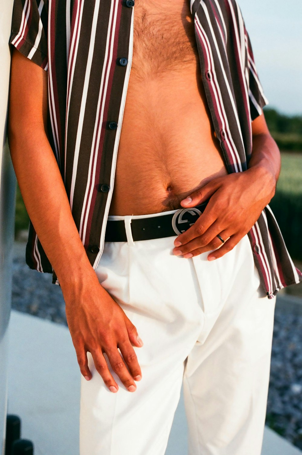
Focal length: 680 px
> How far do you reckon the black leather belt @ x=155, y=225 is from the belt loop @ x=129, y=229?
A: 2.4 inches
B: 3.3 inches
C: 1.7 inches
C
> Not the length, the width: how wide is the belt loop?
0.4 inches
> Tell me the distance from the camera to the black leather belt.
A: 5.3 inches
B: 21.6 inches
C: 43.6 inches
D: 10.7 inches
C
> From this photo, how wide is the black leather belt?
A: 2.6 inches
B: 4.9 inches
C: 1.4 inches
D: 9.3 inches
C
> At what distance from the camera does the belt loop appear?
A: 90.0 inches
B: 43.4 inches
B
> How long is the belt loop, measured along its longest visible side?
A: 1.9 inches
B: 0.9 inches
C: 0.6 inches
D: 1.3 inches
A
